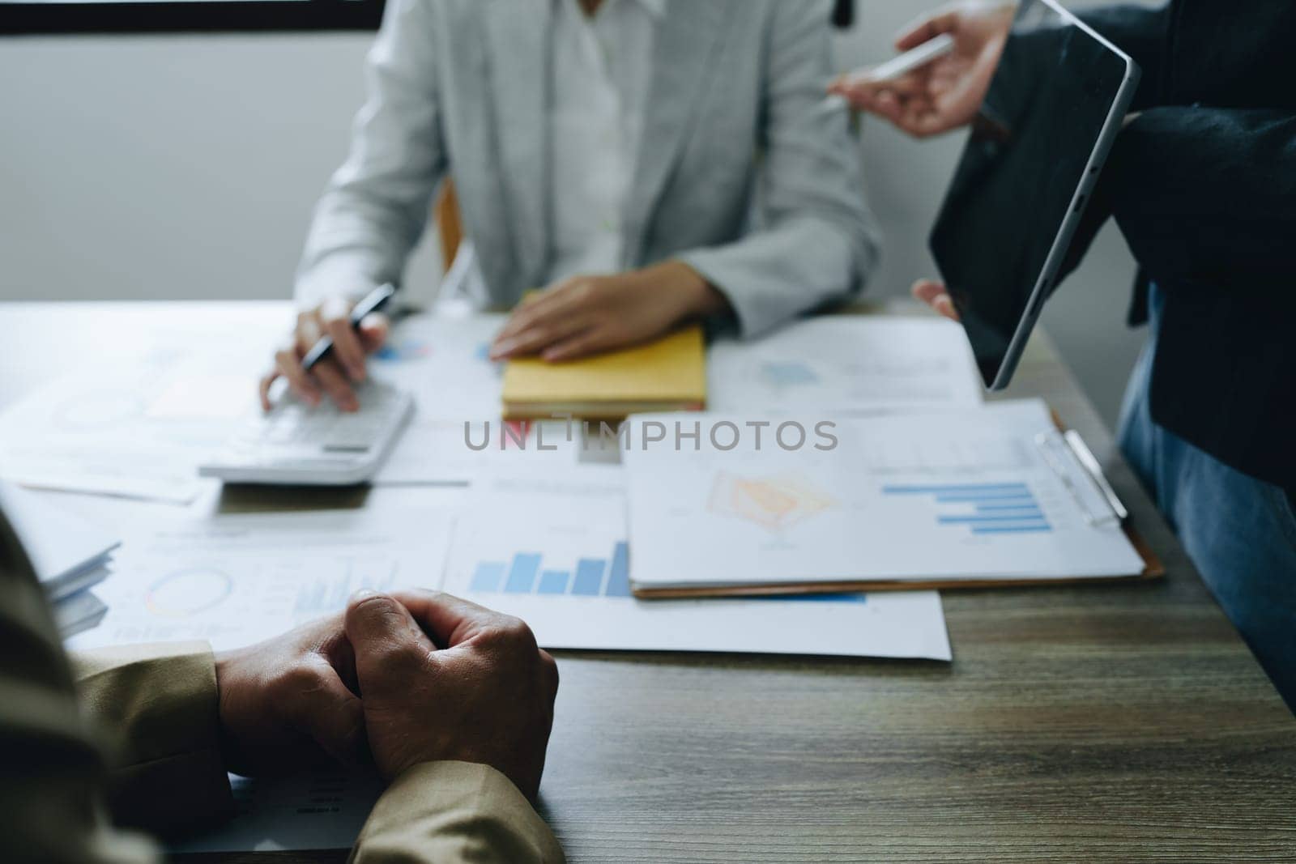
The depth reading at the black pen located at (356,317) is eighty-five centimetres.
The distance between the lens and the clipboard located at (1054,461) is seventy-four centimetres.
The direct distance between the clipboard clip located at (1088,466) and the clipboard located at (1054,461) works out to two centimetres.
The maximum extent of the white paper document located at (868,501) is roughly twenty-nine centimetres.
